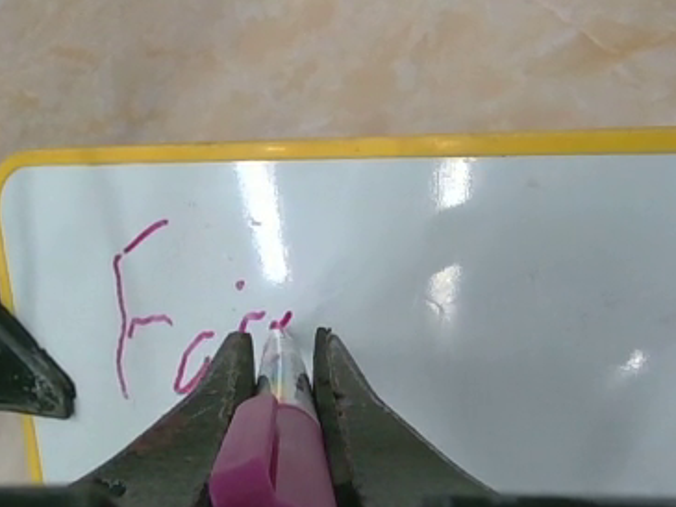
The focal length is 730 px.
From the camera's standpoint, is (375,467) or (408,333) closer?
(375,467)

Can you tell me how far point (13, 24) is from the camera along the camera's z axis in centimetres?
64.1

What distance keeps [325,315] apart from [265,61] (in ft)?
1.045

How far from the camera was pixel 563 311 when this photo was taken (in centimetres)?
18.4

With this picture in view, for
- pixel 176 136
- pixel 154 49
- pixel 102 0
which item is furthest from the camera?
pixel 102 0

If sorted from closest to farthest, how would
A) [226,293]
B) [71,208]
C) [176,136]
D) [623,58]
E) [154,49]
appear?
1. [226,293]
2. [71,208]
3. [623,58]
4. [176,136]
5. [154,49]

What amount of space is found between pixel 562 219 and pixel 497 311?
30mm

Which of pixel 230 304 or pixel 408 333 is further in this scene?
pixel 230 304

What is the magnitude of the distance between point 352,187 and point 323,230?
0.016 meters

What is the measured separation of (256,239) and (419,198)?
54 millimetres

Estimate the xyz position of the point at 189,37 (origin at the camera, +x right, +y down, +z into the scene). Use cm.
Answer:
(-11.0, -16.1, 53.5)

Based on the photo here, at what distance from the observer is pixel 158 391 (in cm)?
25.2

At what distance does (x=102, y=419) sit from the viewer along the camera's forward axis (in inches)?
10.48

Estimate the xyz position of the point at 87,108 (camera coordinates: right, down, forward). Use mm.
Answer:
(-193, -112, 551)

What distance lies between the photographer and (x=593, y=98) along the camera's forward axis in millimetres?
384

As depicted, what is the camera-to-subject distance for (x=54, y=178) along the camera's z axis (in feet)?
0.824

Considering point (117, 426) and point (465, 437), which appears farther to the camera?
point (117, 426)

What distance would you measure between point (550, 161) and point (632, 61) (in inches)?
9.56

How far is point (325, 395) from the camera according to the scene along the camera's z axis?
0.353 ft

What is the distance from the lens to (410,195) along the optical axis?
0.195 metres

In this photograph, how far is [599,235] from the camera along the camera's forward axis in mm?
177

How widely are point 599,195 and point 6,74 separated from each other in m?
0.579

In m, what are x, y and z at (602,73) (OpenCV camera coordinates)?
(0.140, -0.096, 0.388)
